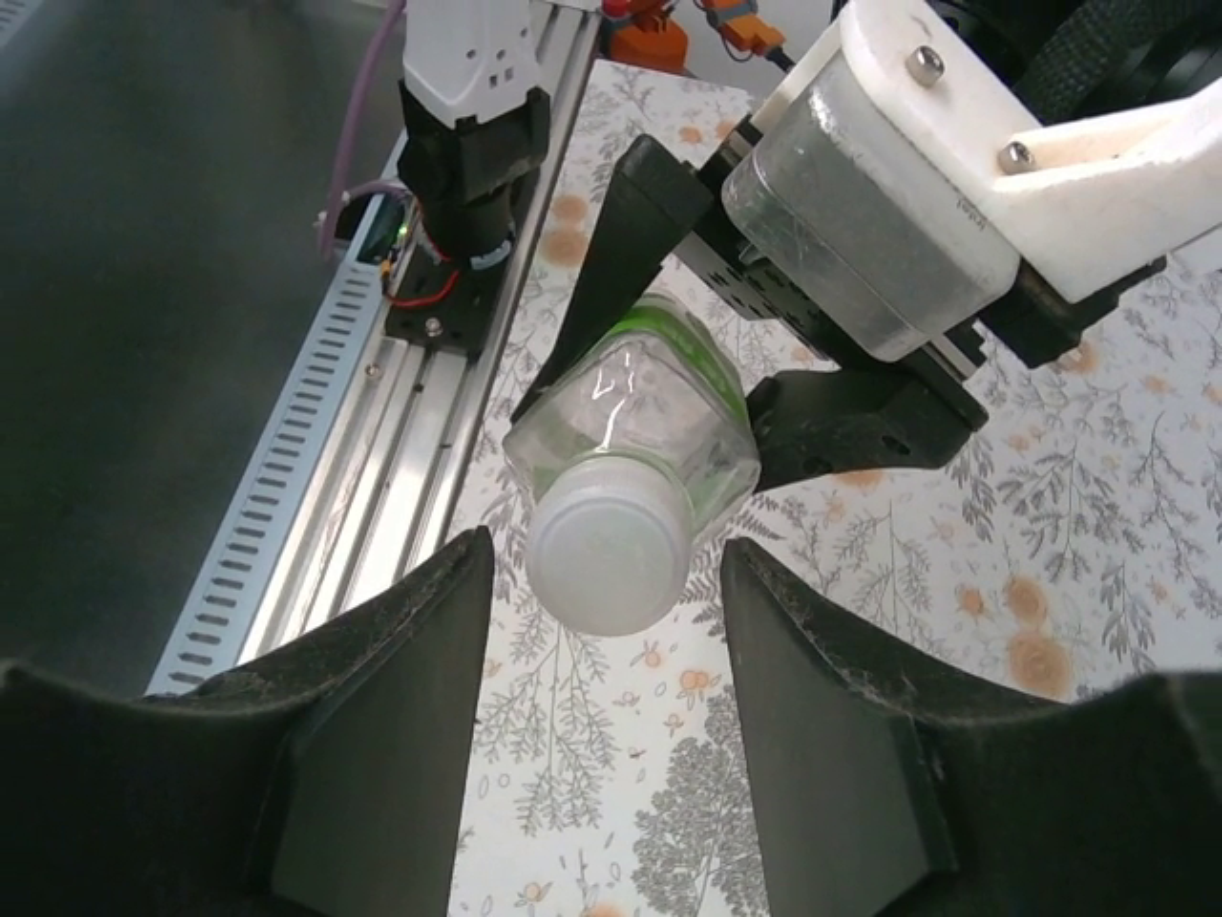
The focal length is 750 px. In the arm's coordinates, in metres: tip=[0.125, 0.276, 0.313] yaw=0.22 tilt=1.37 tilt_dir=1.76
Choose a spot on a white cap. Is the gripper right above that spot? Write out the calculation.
White cap: at (608, 545)
Where the gripper would land: (605, 552)
Offset right in the image ≈ 0.000 m
Offset up in the image ≈ -0.002 m
Image right, in the arm's axes = (cos(yaw), sin(yaw)) = (cos(0.22), sin(0.22)) = (0.976, 0.218)
Image up, in the arm's axes = (-sin(yaw), cos(yaw)) = (-0.218, 0.976)
Move = offset right * image right + offset up * image up = 0.000 * (0.976, 0.218) + (-0.002) * (-0.218, 0.976) = (0.000, -0.002) m
New position = tip + move = (0.125, 0.276) + (0.000, -0.002) = (0.125, 0.274) m
Distance to move = sqrt(0.000^2 + (-0.002)^2) = 0.002 m
Lined up (within 0.02 m)? 0.002 < 0.02, so yes
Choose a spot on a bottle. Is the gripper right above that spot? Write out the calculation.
Bottle: at (634, 457)
Where the gripper would land: (605, 552)
Offset right in the image ≈ 0.006 m
Offset up in the image ≈ 0.022 m
Image right, in the arm's axes = (cos(yaw), sin(yaw)) = (cos(0.22), sin(0.22)) = (0.976, 0.218)
Image up, in the arm's axes = (-sin(yaw), cos(yaw)) = (-0.218, 0.976)
Move = offset right * image right + offset up * image up = 0.006 * (0.976, 0.218) + 0.022 * (-0.218, 0.976) = (0.001, 0.023) m
New position = tip + move = (0.125, 0.276) + (0.001, 0.023) = (0.126, 0.299) m
Distance to move = sqrt(0.001^2 + 0.023^2) = 0.023 m
Lined up (within 0.02 m)? 0.023 >= 0.02, so no
